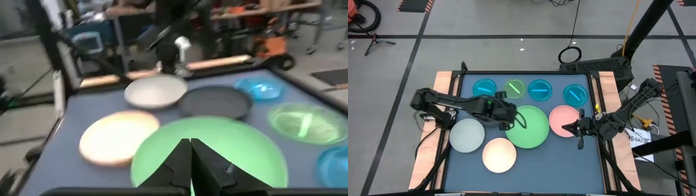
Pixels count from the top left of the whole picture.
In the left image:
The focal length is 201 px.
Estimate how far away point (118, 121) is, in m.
0.538
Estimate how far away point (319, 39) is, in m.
3.697
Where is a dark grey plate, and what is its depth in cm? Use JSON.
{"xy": [214, 101], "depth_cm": 58.7}
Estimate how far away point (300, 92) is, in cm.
58.6
